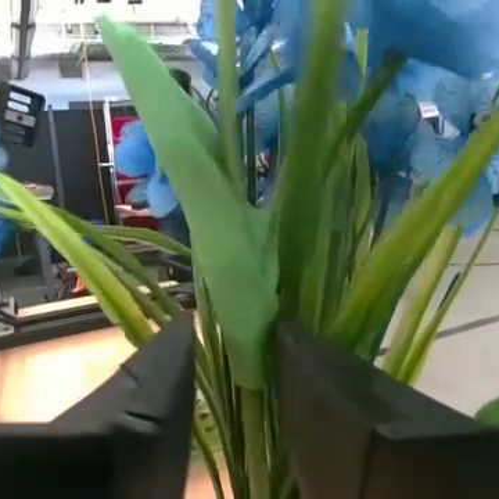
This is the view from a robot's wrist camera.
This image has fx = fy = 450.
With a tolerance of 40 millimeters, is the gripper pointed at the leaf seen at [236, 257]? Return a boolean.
True
